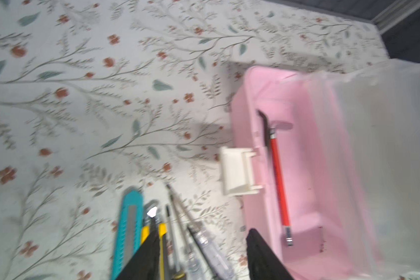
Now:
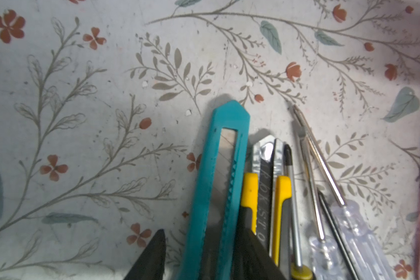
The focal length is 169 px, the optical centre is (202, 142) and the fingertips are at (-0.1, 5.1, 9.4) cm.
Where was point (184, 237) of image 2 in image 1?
[112, 272]
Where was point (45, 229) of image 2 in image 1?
out of view
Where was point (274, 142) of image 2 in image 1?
[156, 206]
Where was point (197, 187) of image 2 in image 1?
[117, 240]
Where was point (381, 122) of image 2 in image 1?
[217, 183]
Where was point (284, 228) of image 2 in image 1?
[165, 252]
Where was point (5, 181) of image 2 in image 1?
out of view
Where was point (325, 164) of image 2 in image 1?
[190, 210]
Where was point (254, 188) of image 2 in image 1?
[146, 234]
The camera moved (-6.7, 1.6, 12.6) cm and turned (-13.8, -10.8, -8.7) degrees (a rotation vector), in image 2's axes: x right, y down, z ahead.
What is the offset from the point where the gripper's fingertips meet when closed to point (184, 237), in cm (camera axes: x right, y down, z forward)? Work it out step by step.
Match in image 1: (112, 272)
Lens distortion: small
Without the rotation = (112, 272) rotated by (13.8, 10.8, 8.7) degrees = (146, 200)
Disparity in x = 146 - 184 = -38 px
Pixels from centre = 146 - 202 = -56 px
Depth = (focal length · move right - pixels from centre · move ahead) / disparity = (169 · (-6.7) - (-56) · 12.6) / (-38) = (-1132.3 - (-705.6)) / (-38) = -426.7 / (-38) = 11.2 cm
Right of the camera ≈ -1.2 cm
Down from the camera ≈ 5.9 cm
From the fingertips = (right, down, depth) - fingertips = (-1.2, 5.9, 11.2) - (-0.1, 5.1, 9.4) = (-1.1, 0.8, 1.8) cm
If I closed now, would that point be between the fingertips? maybe
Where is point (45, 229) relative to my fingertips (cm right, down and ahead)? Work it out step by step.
Match in image 1: out of view, so can't triangulate
Estimated depth ≈ 9.8 cm
Right of the camera ≈ -9.2 cm
Down from the camera ≈ 4.7 cm
From the fingertips = (right, down, depth) - fingertips = (-9.2, 4.7, 9.8) - (-0.1, 5.1, 9.4) = (-9.1, -0.4, 0.4) cm
If I closed now, would that point be between the fingertips? no
